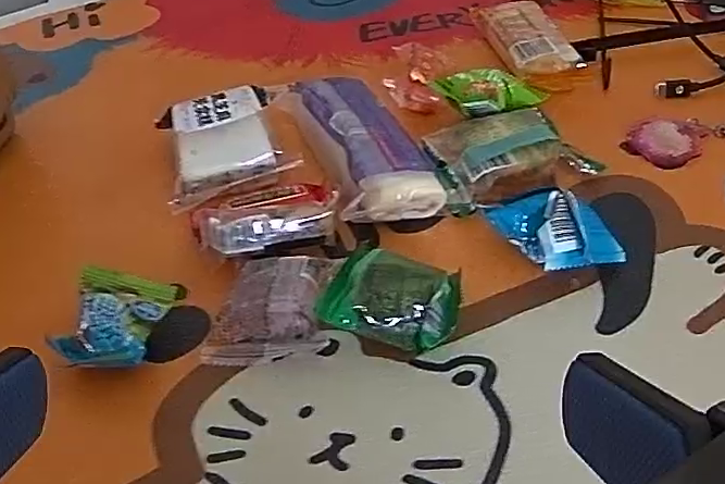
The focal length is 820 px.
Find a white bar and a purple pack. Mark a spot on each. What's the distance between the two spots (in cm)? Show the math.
White bar: at (225, 147), depth ~ 43.7 cm
Purple pack: at (272, 312), depth ~ 33.2 cm
Gap in the image plane ~ 7.5 cm
Depth gap = 43.7 - 33.2 = 10.5 cm
Straight-line distance = sqrt(gap in the image plane**2 + depth gap**2) = sqrt(7.5**2 + 10.5**2) = 12.9 cm
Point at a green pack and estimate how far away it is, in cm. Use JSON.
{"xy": [388, 301], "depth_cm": 31.9}
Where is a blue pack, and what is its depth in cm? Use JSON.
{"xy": [554, 231], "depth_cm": 34.4}
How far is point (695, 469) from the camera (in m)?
0.073
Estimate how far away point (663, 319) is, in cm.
32.7
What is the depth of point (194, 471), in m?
0.299
